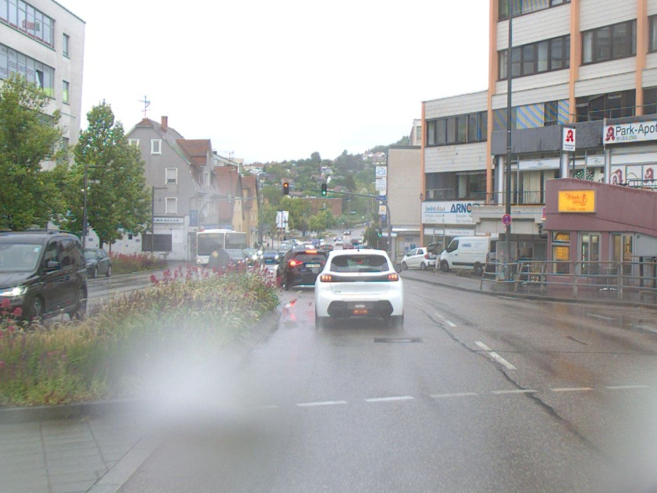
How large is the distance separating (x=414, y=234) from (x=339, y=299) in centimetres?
6270

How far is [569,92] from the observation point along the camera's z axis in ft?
168

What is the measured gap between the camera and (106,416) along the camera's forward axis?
801 cm

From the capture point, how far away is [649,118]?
39055 mm

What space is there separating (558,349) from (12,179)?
45110mm

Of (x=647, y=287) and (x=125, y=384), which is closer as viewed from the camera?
(x=125, y=384)

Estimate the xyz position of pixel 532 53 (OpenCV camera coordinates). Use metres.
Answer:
(13.76, -12.40, 58.66)

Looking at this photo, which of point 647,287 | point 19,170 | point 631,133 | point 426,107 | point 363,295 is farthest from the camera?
point 426,107

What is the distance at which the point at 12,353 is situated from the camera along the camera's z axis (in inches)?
330

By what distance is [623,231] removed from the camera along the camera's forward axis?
90.3 feet

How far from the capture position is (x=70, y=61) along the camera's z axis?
72784 mm

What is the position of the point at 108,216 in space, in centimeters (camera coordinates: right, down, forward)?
(-1719, -224, 7107)

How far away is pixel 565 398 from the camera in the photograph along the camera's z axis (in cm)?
895

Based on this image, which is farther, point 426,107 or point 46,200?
point 426,107

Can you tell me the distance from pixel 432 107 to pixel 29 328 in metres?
56.0

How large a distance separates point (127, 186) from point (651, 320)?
5663cm

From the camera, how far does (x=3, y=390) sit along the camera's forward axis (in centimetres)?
799

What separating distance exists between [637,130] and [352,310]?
27982 millimetres

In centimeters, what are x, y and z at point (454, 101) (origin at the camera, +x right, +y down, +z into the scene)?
(877, -961, 6074)

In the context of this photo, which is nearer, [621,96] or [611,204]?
[611,204]

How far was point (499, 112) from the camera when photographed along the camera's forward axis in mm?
56740

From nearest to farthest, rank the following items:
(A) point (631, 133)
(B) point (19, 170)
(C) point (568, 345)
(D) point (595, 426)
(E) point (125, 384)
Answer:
1. (D) point (595, 426)
2. (E) point (125, 384)
3. (C) point (568, 345)
4. (A) point (631, 133)
5. (B) point (19, 170)

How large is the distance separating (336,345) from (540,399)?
18.9ft
